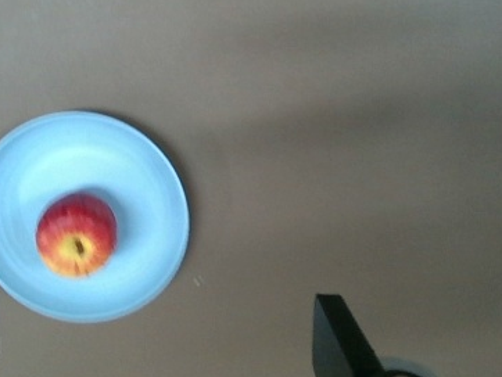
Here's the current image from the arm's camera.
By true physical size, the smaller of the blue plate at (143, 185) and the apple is the apple.
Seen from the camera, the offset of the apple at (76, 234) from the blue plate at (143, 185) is 5.1 cm to the left, 3.6 cm down and 5.1 cm back.
